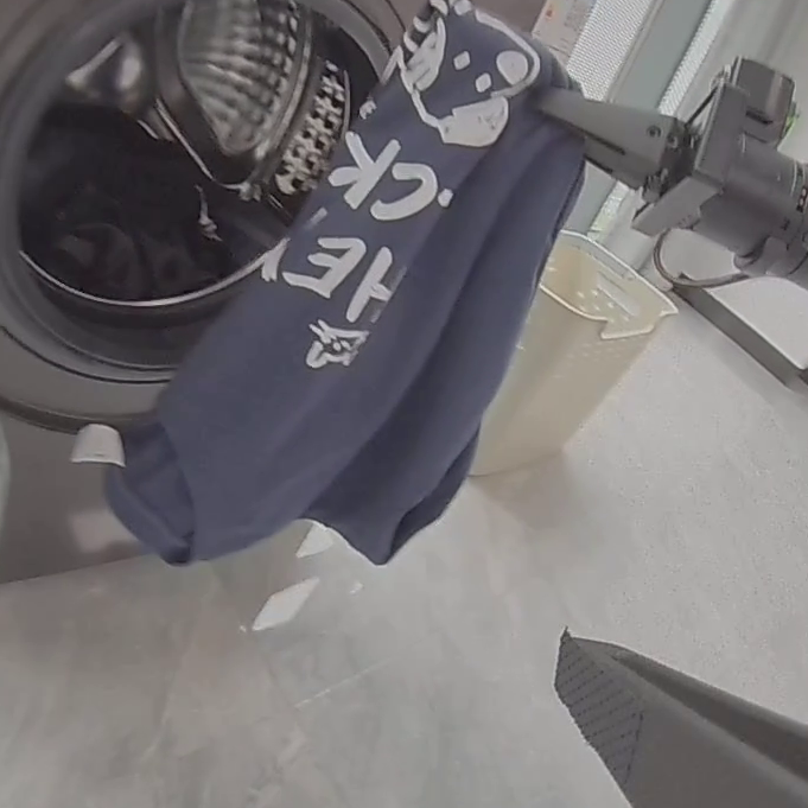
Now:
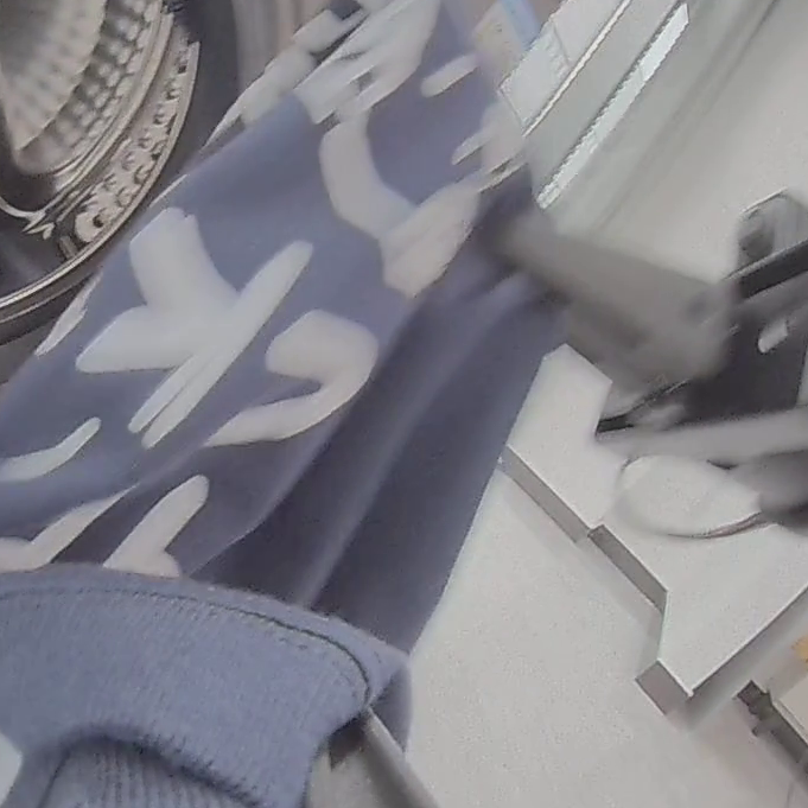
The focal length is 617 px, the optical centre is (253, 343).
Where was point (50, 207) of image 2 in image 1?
[254, 175]
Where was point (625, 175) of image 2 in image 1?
out of view
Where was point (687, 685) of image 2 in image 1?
out of view
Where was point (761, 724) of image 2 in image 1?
out of view
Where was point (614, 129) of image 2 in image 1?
out of view
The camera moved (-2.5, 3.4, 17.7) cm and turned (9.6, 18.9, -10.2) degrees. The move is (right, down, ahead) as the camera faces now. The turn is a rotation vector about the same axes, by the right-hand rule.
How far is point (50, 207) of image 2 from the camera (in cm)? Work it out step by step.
Match in image 1: (254, 175)
Lens distortion: too large to triangulate
Depth by eye ~ 60.9 cm
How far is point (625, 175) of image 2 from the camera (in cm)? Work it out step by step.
Match in image 1: out of view, so can't triangulate
Depth by eye ~ 190.3 cm
